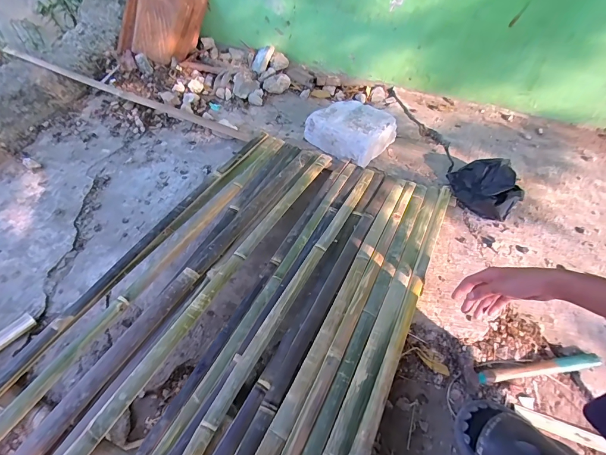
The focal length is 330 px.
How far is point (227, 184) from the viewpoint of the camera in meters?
0.910

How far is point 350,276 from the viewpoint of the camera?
2.338 feet

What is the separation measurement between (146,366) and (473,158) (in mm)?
1029

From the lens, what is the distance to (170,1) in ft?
4.094

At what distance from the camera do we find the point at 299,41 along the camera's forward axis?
1.290 metres

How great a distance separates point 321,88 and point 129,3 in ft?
2.656

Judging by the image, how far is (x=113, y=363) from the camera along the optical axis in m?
0.552

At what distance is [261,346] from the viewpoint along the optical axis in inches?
23.56

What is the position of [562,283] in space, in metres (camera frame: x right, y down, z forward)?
(0.411, 0.089, 0.528)

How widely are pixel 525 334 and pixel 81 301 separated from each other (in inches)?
35.29

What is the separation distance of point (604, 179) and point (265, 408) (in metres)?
1.168

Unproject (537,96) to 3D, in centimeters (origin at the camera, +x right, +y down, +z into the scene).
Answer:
(79.9, -44.5, 113.2)

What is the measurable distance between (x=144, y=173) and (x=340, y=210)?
0.607m

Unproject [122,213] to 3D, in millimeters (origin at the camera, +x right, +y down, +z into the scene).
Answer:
(-490, -38, 902)

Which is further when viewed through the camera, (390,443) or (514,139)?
(514,139)

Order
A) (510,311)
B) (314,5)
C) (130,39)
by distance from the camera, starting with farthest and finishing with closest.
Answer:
(130,39) > (314,5) > (510,311)

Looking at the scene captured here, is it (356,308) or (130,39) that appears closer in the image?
(356,308)

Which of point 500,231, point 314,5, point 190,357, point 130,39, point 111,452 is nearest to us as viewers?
point 111,452

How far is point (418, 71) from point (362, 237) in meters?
0.763

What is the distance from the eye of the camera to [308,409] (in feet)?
1.787

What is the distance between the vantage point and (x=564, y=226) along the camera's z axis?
90.8 cm

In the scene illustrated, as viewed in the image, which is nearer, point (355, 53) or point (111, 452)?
point (111, 452)

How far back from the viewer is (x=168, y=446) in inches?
19.55
